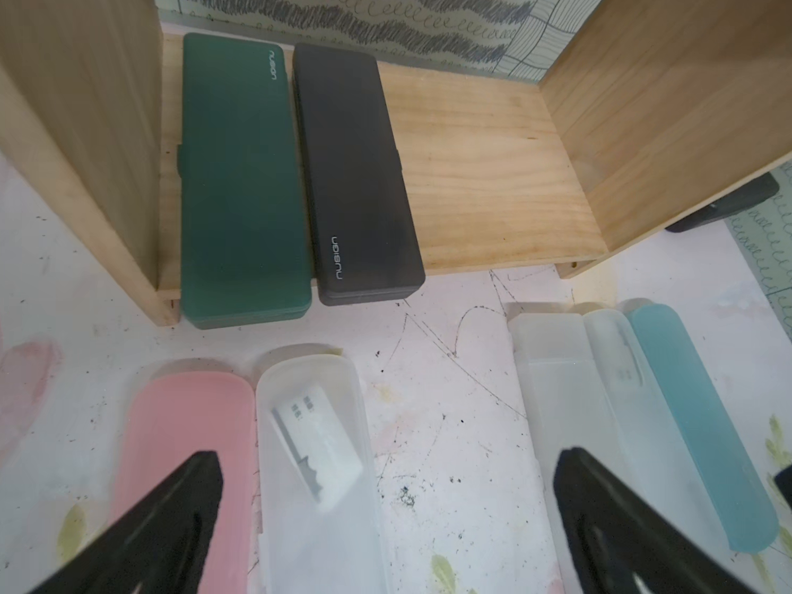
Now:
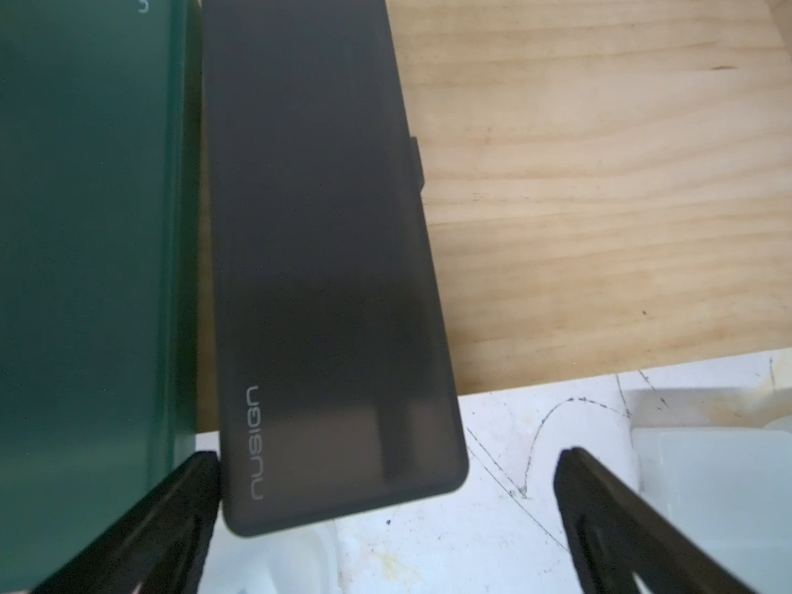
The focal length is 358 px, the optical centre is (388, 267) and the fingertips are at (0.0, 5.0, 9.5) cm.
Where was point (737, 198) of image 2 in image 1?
[540, 194]
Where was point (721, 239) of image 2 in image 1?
[534, 211]
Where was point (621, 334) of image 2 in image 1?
[495, 247]
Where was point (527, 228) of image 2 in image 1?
[451, 199]
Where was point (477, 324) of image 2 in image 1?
[432, 238]
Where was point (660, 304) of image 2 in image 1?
[510, 235]
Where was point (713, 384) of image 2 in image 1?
[545, 300]
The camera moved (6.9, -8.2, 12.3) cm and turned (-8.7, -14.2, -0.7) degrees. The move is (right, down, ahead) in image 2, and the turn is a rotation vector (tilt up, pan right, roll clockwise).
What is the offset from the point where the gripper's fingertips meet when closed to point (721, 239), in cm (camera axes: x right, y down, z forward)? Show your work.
Same point in image 1: (534, 211)
Lens distortion: small
With the camera's turn undone = (534, 211) rotated by (8.7, 14.2, 0.7) degrees = (662, 143)
Parallax in y = 143 - 239 = -96 px
Pixels from centre = 143 - 267 = -124 px
Depth = (focal length × move down - pixels from centre × move ahead) / parallax = (358 × (-8.2) - (-124) × 12.3) / (-96) = (-2935.6 - (-1525.2)) / (-96) = -1410.4 / (-96) = 14.7 cm
Right of the camera = (x - centre x) × depth / focal length = (721 - 388) × 14.7 / 358 = 13.7 cm
Down from the camera = (y - centre y) × depth / focal length = (239 - 267) × 14.7 / 358 = -1.1 cm
From the fingertips = (right, down, depth) - fingertips = (13.7, -1.1, 14.7) - (0.0, 5.0, 9.5) = (13.7, -6.1, 5.2) cm
Would the fingertips close on that exact spot? no
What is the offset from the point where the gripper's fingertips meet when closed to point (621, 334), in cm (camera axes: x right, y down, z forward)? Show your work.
Same point in image 1: (495, 247)
Lens distortion: small
With the camera's turn undone = (495, 247) rotated by (8.7, 14.2, 0.7) degrees = (606, 188)
Parallax in y = 188 - 334 = -146 px
Pixels from centre = 188 - 267 = -79 px
Depth = (focal length × move down - pixels from centre × move ahead) / parallax = (358 × (-8.2) - (-79) × 12.3) / (-146) = (-2935.6 - (-971.7)) / (-146) = -1963.9 / (-146) = 13.5 cm
Right of the camera = (x - centre x) × depth / focal length = (621 - 388) × 13.5 / 358 = 8.8 cm
Down from the camera = (y - centre y) × depth / focal length = (334 - 267) × 13.5 / 358 = 2.5 cm
From the fingertips = (right, down, depth) - fingertips = (8.8, 2.5, 13.5) - (0.0, 5.0, 9.5) = (8.8, -2.5, 4.0) cm
Would the fingertips close on that exact spot? no
